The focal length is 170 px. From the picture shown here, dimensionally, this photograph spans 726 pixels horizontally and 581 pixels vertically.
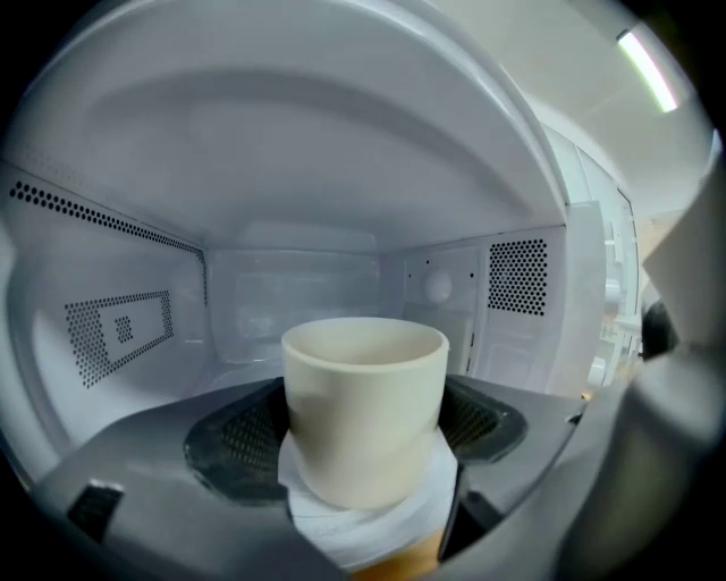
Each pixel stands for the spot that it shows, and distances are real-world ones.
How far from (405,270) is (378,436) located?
21.3cm

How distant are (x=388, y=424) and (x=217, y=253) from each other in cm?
29.2

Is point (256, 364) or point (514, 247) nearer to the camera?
point (514, 247)

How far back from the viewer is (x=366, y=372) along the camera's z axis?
63 mm

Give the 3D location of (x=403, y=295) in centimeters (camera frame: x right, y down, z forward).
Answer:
(6.1, 0.6, 25.1)

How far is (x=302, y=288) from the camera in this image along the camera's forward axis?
0.266 metres

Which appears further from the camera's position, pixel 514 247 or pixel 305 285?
pixel 305 285

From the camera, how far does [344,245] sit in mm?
259

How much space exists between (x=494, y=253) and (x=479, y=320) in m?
0.064

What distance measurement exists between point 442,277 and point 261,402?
0.639 ft

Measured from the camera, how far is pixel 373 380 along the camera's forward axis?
63 millimetres

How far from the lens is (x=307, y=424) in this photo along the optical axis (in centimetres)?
7.4

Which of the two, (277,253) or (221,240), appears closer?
(221,240)

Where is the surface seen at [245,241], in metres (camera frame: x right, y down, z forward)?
(-0.163, -0.070, 0.207)

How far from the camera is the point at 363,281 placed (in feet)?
0.992

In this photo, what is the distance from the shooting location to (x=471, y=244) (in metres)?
0.150

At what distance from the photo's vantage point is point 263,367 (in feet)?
0.765
